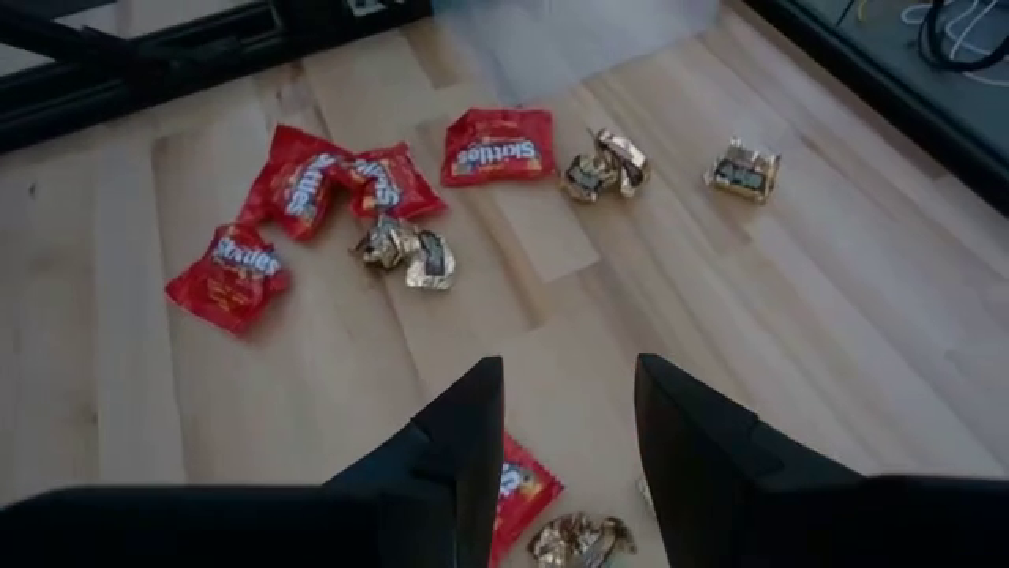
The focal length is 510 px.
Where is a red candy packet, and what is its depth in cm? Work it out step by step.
Position in the image: (226, 286)
Edges: (199, 315), (265, 243)
Size in pixels = sqrt((265 - 199)^2 + (315 - 243)^2) = 98 px
True size: about 6.2 cm
Depth = focal length * true size / size in pixels = 510 * 6.2 / 98 = 32.3 cm
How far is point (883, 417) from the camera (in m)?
0.275
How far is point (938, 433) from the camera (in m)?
0.269
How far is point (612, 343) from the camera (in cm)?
30.6
